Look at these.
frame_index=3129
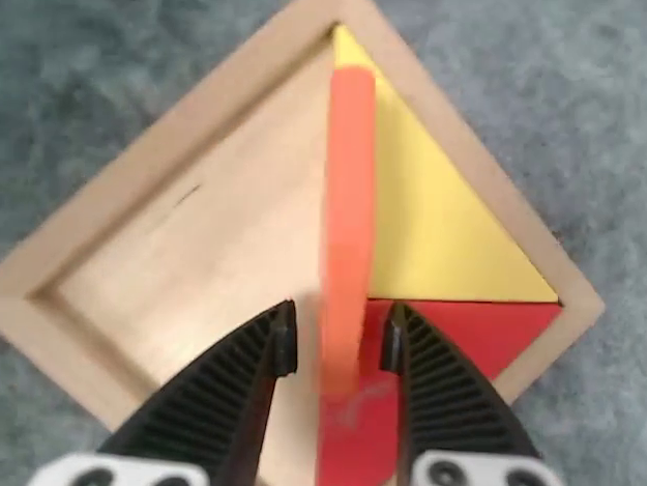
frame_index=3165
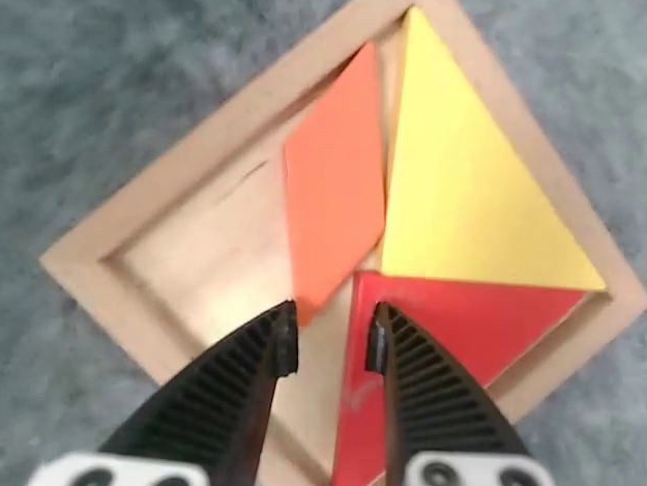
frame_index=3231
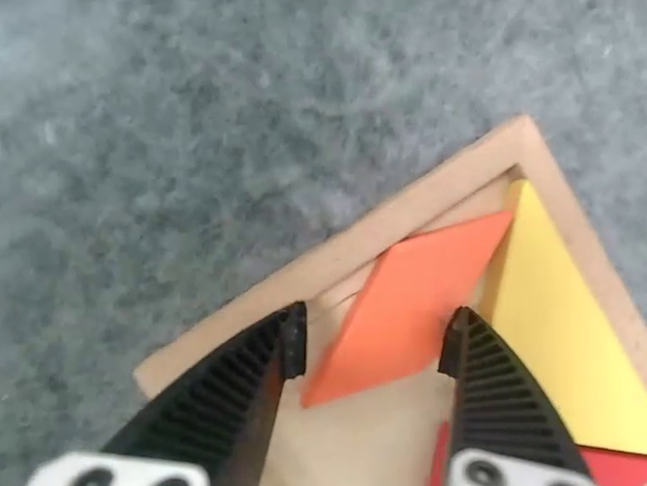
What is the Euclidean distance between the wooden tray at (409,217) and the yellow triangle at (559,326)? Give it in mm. 54
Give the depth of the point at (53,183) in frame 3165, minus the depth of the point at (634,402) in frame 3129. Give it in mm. -29
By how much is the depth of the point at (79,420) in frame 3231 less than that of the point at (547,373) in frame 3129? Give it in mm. 24
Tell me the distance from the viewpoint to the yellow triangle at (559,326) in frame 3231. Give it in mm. 131
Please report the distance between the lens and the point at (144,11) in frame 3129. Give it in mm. 119
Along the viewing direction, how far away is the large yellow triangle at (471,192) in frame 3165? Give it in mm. 131
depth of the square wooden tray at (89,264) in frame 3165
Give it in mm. 119
